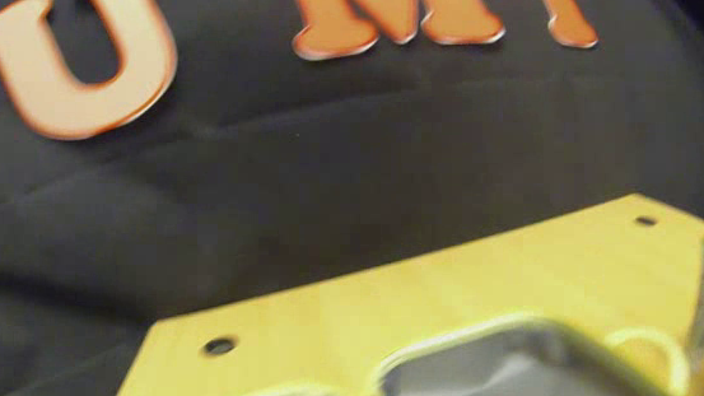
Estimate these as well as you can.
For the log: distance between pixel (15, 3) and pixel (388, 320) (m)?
about 0.807 m

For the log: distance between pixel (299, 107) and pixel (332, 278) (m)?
about 0.330 m

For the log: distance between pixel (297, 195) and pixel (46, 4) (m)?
about 0.530 m

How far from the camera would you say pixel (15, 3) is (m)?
about 0.423 m

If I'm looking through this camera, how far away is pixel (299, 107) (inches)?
about 23.8 in

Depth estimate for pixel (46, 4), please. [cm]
about 43.9 cm

